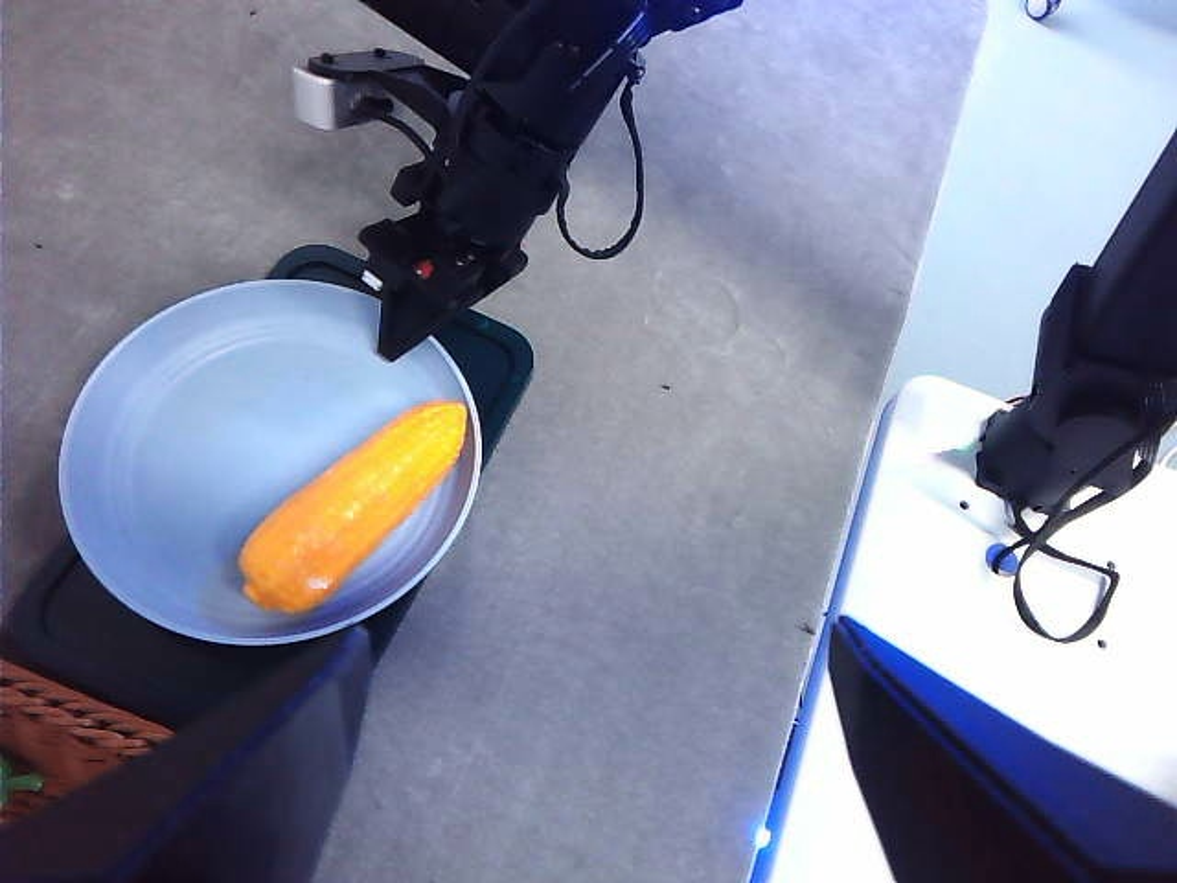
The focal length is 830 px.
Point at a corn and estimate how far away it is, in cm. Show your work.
Pixel: (352, 506)
Edges: (254, 601), (453, 402)
Apparent span = √((453 − 254)² + (601 − 402)²) = 281 px
Actual span ≈ 13.9 cm
Distance = focal length × actual span ÷ apparent span = 830 × 13.9 ÷ 281 = 41.1 cm
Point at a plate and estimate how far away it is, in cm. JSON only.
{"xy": [186, 407], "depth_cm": 45.1}
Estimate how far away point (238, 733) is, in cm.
8.9
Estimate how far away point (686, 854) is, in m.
0.407
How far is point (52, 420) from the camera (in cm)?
44.7
